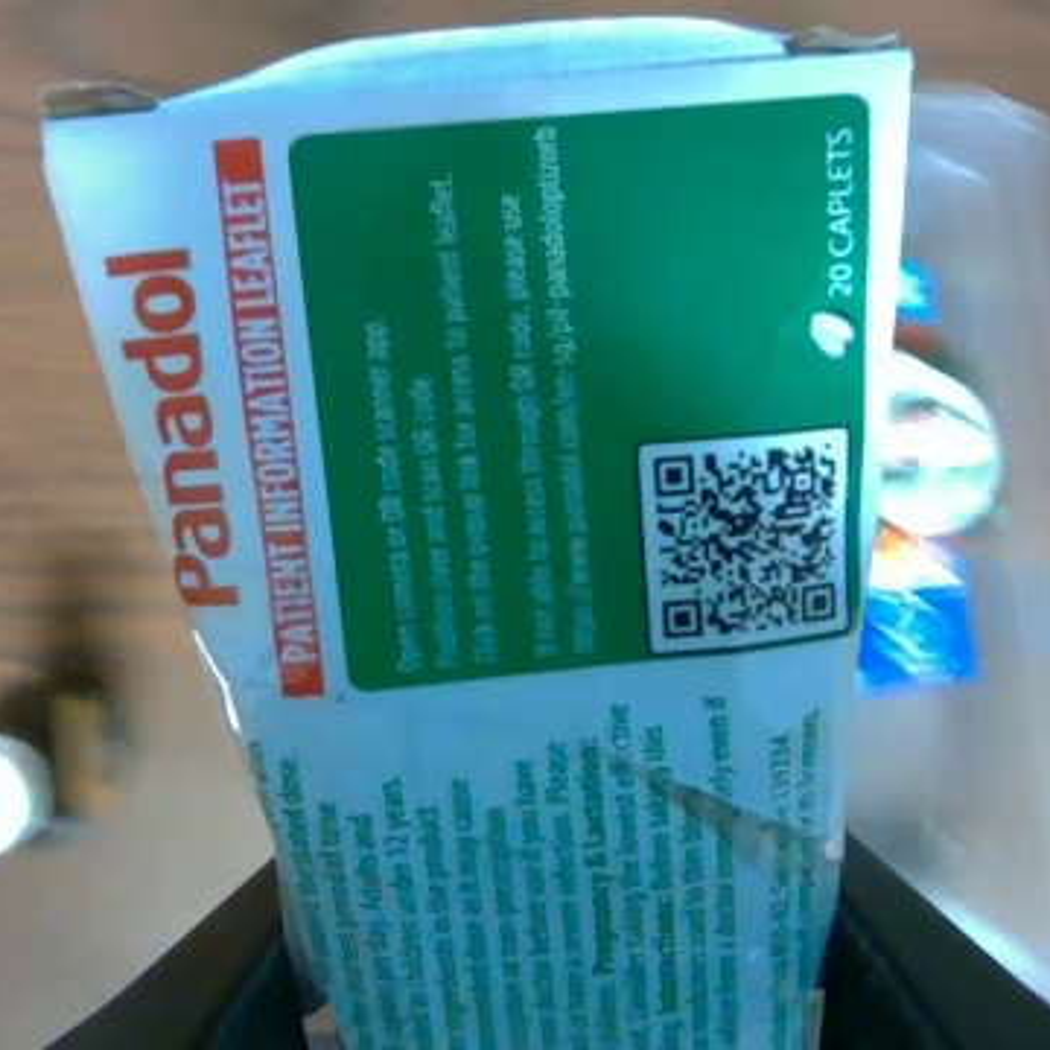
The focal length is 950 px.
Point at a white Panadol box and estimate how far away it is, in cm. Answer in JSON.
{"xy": [482, 261], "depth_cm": 5.6}
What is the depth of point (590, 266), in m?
0.056
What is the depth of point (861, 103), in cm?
5.5
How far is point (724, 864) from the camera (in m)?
0.068
